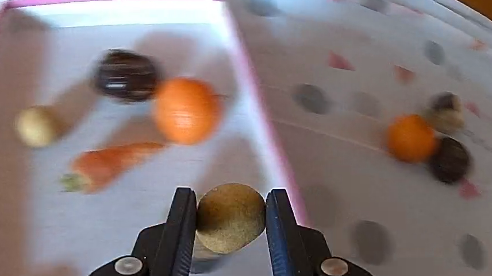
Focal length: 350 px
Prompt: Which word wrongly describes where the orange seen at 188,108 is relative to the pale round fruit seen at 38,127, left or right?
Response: Left.

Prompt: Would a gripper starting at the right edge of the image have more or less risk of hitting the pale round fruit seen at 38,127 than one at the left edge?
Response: Less.

